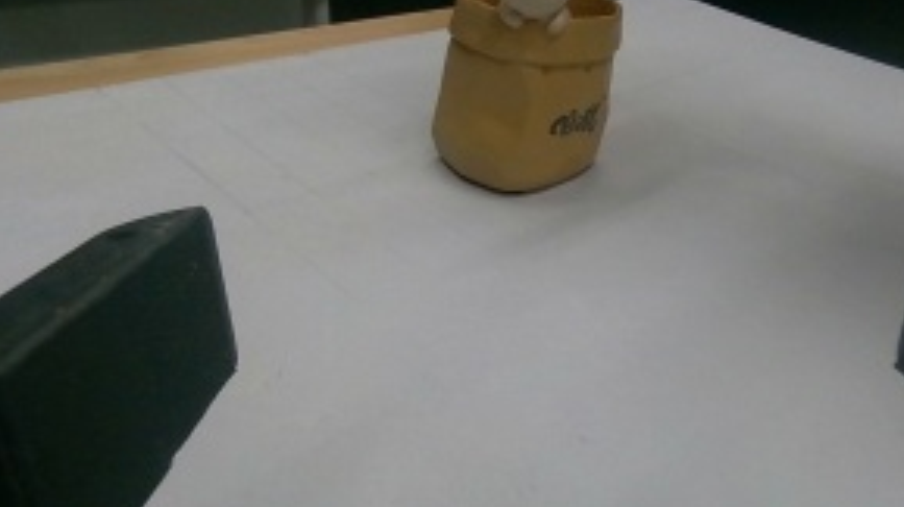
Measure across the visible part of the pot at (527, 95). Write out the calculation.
Physical size: about 7.3 cm
Opposite edges: (508, 193), (536, 23)
Apparent size = sqrt((536 - 508)^2 + (193 - 23)^2) = 172 px
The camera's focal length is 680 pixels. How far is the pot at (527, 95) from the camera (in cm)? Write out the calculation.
Distance = focal length * physical size / apparent size = 680 * 7.3 / 172 = 28.9 cm
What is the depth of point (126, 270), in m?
0.069
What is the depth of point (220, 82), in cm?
37.4
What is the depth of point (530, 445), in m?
0.194
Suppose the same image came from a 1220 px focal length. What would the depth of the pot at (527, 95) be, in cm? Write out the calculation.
Distance = focal length * physical size / apparent size = 1220 * 7.3 / 172 = 51.8 cm
